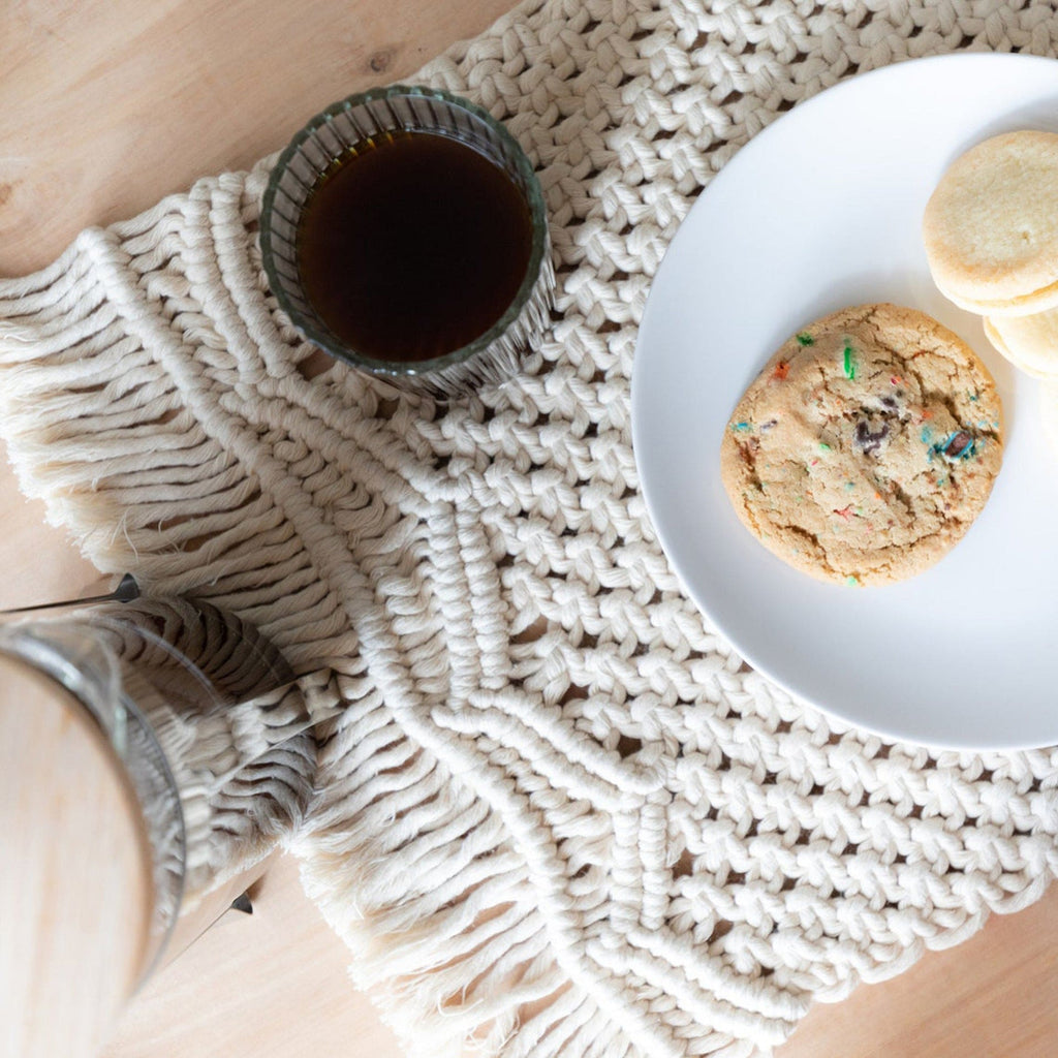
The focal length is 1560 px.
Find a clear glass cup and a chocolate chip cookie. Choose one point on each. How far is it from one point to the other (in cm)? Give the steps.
Clear glass cup: pixel (347, 144), depth ~ 44.4 cm
Chocolate chip cookie: pixel (865, 446), depth ~ 44.3 cm
Gap across the image ~ 17.0 cm
Depth gap = 44.4 - 44.3 = 0.1 cm
Straight-line distance = sqrt(gap across the image**2 + depth gap**2) = sqrt(17.0**2 + 0.1**2) = 17.0 cm
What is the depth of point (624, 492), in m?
0.475
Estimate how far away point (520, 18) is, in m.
0.477
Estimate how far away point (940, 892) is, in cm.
46.5
